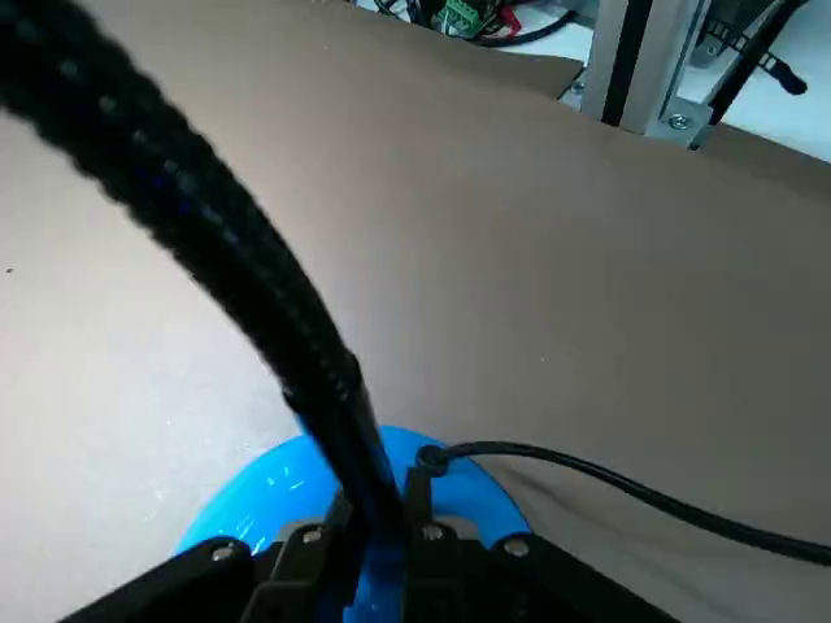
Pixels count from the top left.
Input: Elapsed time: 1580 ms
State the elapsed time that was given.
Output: 1580 ms
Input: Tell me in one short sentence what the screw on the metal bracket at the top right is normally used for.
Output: It is normally used to fasten parts together.
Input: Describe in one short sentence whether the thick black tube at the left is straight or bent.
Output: The thick black tube is bent in a gentle curve.
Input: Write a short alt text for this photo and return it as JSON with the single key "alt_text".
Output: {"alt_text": "Wrist camera view of black gripper parts over a shiny blue rounded object on a plain beige surface, with a thick black ribbed tube crossing the frame."}
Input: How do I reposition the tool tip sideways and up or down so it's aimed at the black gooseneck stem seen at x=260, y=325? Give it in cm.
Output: 1.0cm to the left, 6.4cm up
